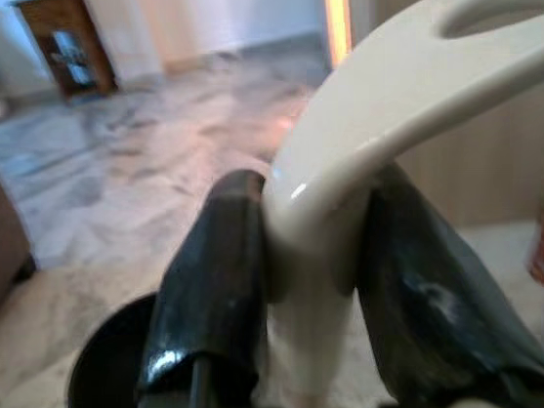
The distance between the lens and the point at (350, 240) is 7cm.
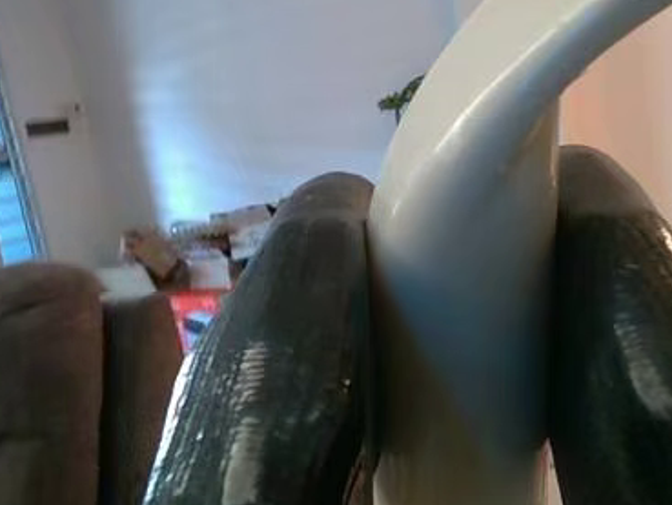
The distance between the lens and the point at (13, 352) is 95cm.
